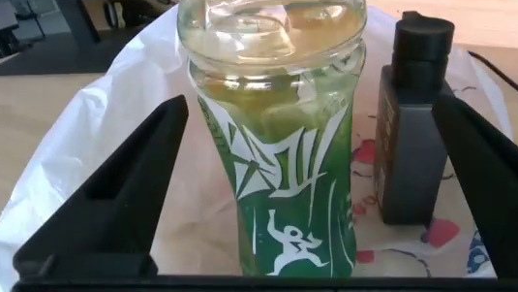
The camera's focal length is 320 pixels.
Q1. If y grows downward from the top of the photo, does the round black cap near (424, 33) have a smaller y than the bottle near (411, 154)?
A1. Yes.

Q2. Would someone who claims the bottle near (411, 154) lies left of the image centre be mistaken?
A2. Yes.

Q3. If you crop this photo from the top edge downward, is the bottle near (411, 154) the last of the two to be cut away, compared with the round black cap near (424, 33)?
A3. Yes.

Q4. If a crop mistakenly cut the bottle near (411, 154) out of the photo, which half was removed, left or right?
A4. Right.

